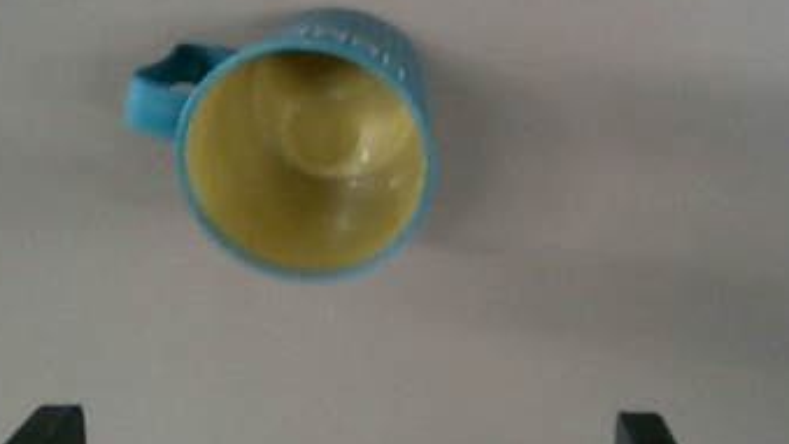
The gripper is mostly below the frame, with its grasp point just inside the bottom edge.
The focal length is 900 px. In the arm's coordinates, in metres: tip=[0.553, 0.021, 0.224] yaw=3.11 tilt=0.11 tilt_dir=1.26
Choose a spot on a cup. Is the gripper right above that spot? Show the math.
Cup: at (301, 135)
Where the gripper would land: (403, 127)
Offset right in the image ~ -0.044 m
Offset up in the image ~ -0.004 m
Image right, in the arm's axes = (cos(yaw), sin(yaw)) = (cos(3.11), sin(3.11)) = (-1.000, 0.032)
Image up, in the arm's axes = (-sin(yaw), cos(yaw)) = (-0.032, -1.000)
Move = offset right * image right + offset up * image up = -0.044 * (-1.000, 0.032) + (-0.004) * (-0.032, -1.000) = (0.044, 0.003) m
New position = tip + move = (0.553, 0.021) + (0.044, 0.003) = (0.597, 0.024) m
Distance to move = sqrt(0.044**2 + 0.003**2) = 0.044 m
Lined up (within 0.02 m)? 0.044 >= 0.02, so no
